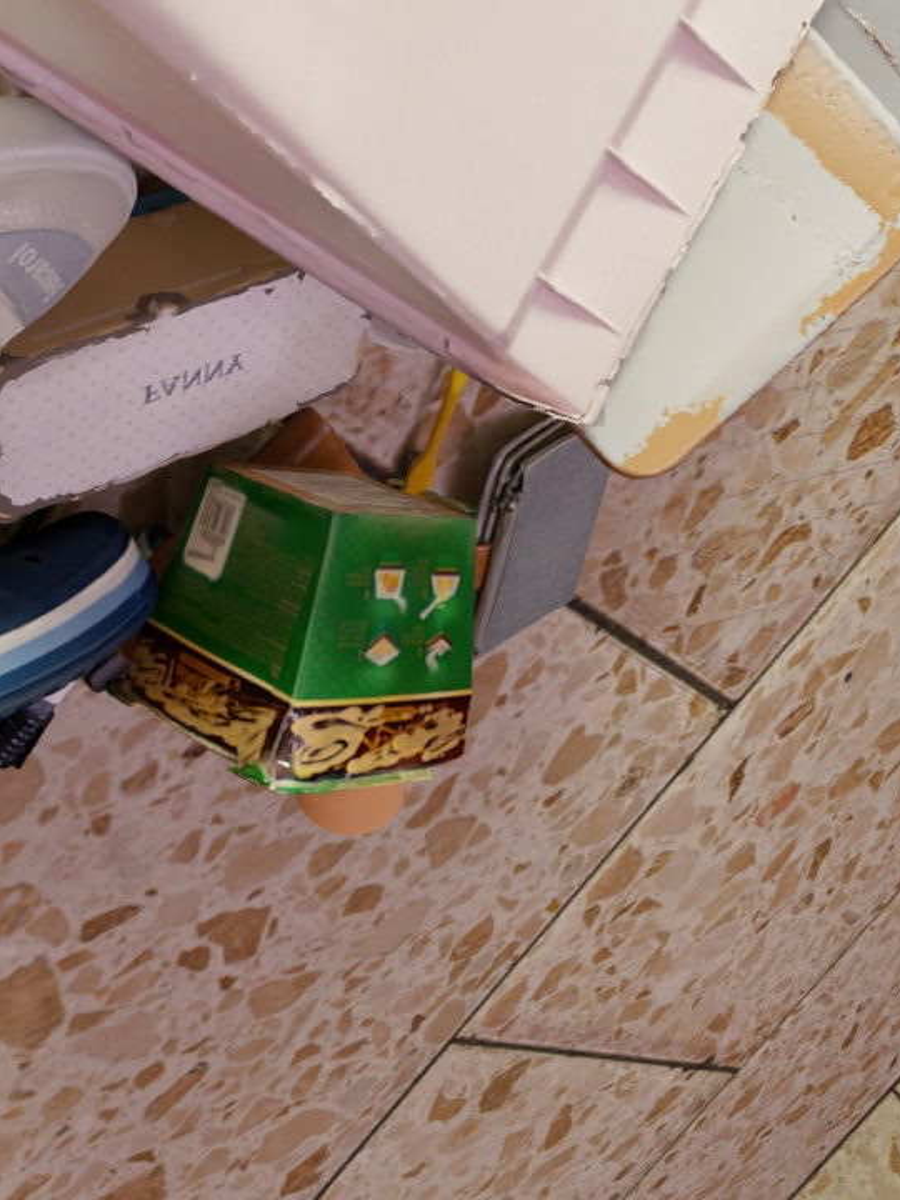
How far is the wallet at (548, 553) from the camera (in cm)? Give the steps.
Edges: (548, 419), (479, 658)
Physical span ≈ 13.0 cm
Apparent span = √((548 − 479)² + (658 − 419)²) = 249 px
Focal length ≈ 1530 px
Depth = focal length × physical span ÷ apparent span = 1530 × 13.0 ÷ 249 = 79.9 cm
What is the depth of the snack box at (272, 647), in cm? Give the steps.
Edges: (109, 689), (471, 689)
Physical span ≈ 14.4 cm
Apparent span = 471 − 109 = 362 px
Depth = focal length × physical span ÷ apparent span = 1530 × 14.4 ÷ 362 = 60.9 cm
